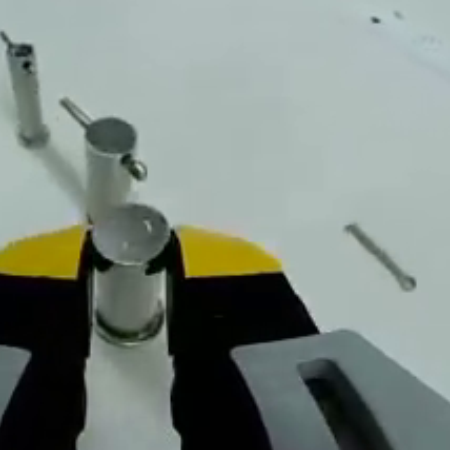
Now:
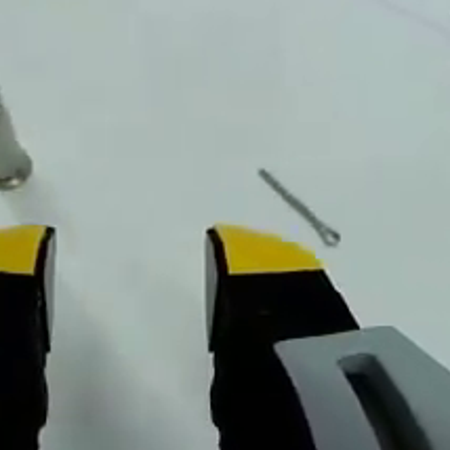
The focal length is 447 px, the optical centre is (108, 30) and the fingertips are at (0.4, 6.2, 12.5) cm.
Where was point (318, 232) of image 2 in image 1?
[396, 278]
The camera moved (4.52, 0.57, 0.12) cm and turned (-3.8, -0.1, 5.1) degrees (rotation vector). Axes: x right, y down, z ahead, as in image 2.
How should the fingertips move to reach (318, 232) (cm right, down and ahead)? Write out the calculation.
In image 1: (396, 278)
Lens distortion: too large to triangulate
Depth by eye ≈ 17.3 cm
Right of the camera ≈ 9.6 cm
Down from the camera ≈ 9.2 cm
Offset = (right, down, depth) - fingertips = (9.6, 9.2, 17.3) - (0.4, 6.2, 12.5) = (9.2, 3.0, 4.8) cm
Between the fingers? no
